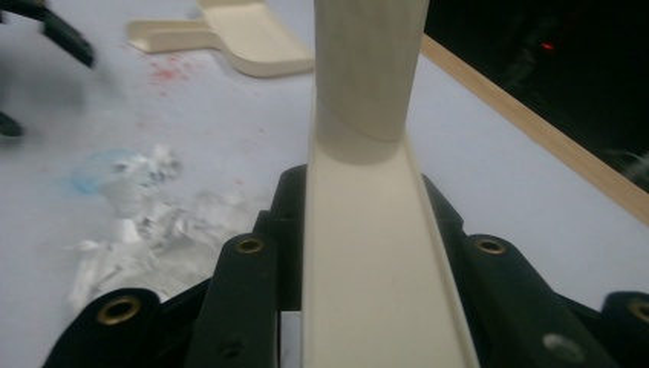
The distance from the camera to point (185, 77) is 31.7 cm.
The straight-line distance between point (335, 226) and point (185, 77) is 29.5 cm.
Along the camera's viewing axis, point (335, 226) is 8.0 cm out.
By my estimate, point (84, 198) is 21.2 cm from the camera.
